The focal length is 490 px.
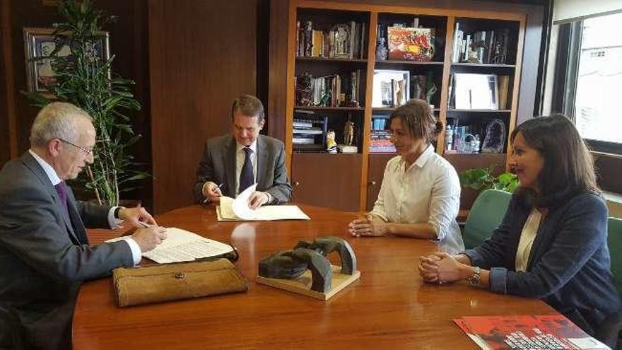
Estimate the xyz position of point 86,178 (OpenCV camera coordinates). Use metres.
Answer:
(-1.46, 0.02, 3.18)

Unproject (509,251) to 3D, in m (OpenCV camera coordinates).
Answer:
(0.68, 0.26, 1.67)

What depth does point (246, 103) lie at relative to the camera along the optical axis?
8.29ft

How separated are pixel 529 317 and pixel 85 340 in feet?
3.37

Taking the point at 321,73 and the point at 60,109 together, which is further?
the point at 321,73

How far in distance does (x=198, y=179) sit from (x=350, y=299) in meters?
1.56

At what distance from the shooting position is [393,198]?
220 centimetres

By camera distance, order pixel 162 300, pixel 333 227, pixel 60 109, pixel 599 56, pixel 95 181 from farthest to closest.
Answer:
pixel 599 56, pixel 95 181, pixel 333 227, pixel 60 109, pixel 162 300

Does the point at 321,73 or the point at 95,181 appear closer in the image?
the point at 95,181

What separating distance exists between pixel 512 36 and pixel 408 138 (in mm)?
2430

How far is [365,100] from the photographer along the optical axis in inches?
147

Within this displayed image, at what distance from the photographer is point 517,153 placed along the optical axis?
5.06 feet

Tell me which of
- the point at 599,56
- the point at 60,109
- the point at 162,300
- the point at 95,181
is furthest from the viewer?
the point at 599,56

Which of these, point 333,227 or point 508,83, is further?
point 508,83

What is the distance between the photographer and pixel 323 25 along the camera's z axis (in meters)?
3.85

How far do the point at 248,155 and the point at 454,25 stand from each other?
84.6 inches

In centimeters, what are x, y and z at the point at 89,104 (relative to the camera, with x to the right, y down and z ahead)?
(-139, -44, 306)

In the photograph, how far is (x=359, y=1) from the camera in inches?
139

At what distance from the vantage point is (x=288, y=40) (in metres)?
3.48

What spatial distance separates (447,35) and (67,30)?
267cm

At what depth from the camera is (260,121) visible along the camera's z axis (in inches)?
103

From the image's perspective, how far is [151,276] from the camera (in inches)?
49.7

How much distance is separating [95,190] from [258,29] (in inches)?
64.1
